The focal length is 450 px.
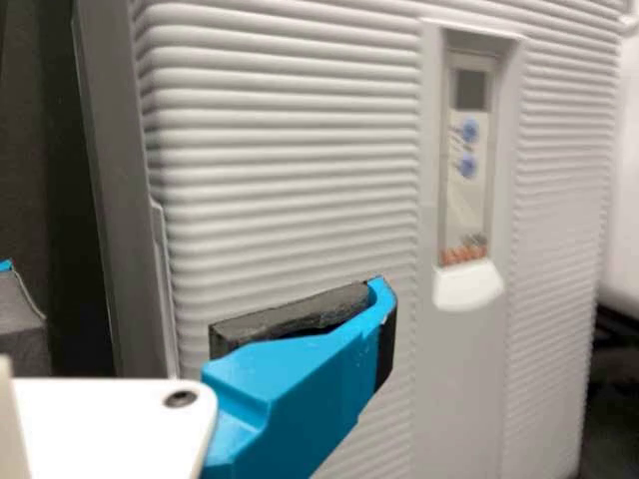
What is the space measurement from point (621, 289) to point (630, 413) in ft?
0.582

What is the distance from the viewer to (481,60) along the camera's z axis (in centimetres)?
24.2

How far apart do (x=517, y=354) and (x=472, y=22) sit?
205 mm

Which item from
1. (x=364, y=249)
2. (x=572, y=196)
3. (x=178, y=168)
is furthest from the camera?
(x=572, y=196)

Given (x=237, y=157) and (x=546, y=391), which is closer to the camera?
(x=237, y=157)

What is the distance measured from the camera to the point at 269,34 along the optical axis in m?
0.183

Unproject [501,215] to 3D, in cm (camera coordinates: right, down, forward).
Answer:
(11.0, -1.2, 26.8)

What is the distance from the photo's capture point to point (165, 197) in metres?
0.183

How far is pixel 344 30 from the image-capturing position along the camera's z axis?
0.198 metres

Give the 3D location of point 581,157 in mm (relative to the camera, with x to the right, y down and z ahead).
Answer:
(175, -52, 298)

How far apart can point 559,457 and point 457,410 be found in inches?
5.54

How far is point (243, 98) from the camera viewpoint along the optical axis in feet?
0.599

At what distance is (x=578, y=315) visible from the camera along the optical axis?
32.7cm

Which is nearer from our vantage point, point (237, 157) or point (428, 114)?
point (237, 157)

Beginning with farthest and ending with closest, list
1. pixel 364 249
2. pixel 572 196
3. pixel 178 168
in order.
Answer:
pixel 572 196, pixel 364 249, pixel 178 168

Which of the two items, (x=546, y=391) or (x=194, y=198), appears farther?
(x=546, y=391)

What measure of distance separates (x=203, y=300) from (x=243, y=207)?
43 mm

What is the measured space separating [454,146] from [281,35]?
0.111 metres

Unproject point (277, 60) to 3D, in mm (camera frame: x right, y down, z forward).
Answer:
(-16, -72, 186)

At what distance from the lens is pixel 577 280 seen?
0.320 m

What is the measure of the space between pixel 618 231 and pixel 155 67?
14.38 inches

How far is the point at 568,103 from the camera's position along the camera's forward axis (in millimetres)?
282

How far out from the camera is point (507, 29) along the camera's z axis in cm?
24.5
